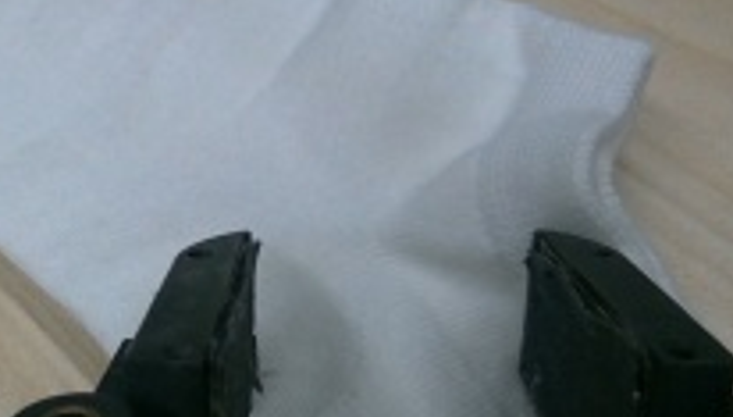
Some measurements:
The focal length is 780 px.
Where along the depth axis is the surface at 535,365, counting from the camera (centimetres)? Round it. Answer in a sentence. Answer: Relative to the camera, the surface at 535,365 sits at a depth of 9 cm.
The sock located at 158,51 — depth (centimetres)? Round it. Answer in a sentence. Answer: The picture puts the sock located at 158,51 at a depth of 13 cm.
What's the distance between the sock located at 158,51 and the surface at 716,183 (centimetres)? Round it. Answer in a sentence. Answer: The direct distance between the sock located at 158,51 and the surface at 716,183 works out to 10 cm.
Tell me which of the surface at 90,261 and the surface at 40,69 is more distant from the lens. Answer in a sentence. Answer: Of the surface at 90,261 and the surface at 40,69, the camera is farther from the surface at 40,69.
am i right that the surface at 339,351 is further from camera than the surface at 304,30
Yes or no? Answer: no
